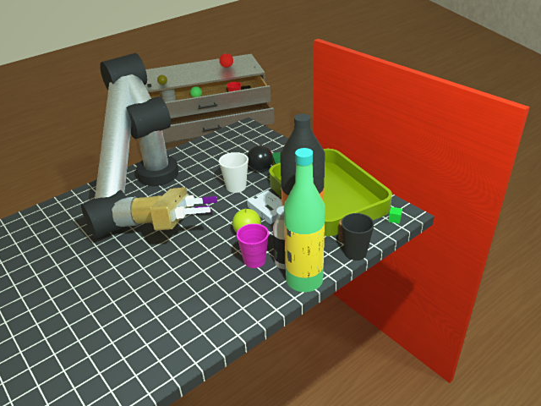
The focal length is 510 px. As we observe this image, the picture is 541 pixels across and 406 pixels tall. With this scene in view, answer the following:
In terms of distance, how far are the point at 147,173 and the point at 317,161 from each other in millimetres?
549

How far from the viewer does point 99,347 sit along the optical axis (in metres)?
0.940

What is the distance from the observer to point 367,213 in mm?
1185

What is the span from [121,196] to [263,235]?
0.341m

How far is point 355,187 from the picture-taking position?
1.313m

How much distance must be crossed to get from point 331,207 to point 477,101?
0.480 metres

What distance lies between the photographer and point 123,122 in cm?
124.0

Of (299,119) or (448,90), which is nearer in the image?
(299,119)

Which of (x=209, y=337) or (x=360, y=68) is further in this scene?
(x=360, y=68)

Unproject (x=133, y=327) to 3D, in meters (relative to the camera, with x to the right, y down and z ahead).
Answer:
(-0.262, 0.238, 0.974)

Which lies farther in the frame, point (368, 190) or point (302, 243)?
point (368, 190)

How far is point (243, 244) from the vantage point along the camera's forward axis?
105.1 cm

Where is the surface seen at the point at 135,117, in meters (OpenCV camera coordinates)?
(-0.329, -0.209, 1.245)

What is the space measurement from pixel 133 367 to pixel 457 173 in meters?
1.040

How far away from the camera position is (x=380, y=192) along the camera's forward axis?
1255mm

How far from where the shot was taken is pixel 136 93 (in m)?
1.278

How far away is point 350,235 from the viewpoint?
41.52 inches
